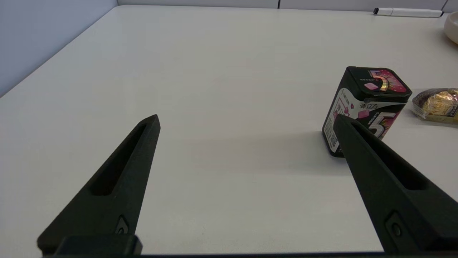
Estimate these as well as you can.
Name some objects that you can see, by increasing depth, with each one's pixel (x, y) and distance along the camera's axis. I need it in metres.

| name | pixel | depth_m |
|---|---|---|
| black pink box | [375, 98] | 0.173 |
| gold wrapped snack | [441, 105] | 0.259 |
| white marker pen | [390, 11] | 0.546 |

